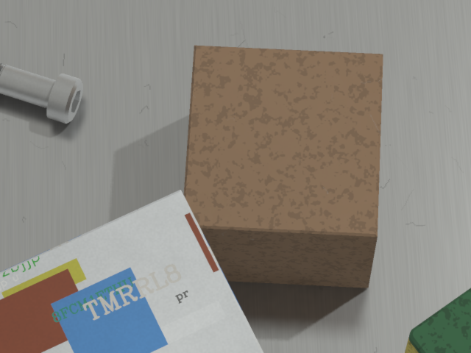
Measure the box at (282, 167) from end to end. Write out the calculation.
True size ≈ 9.3 cm
Edges: (277, 283), (288, 49)
Size in the image = √((288 - 277)² + (283 - 49)²) = 234 px
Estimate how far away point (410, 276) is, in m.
0.73
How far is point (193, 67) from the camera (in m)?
0.70
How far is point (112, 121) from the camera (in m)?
0.76
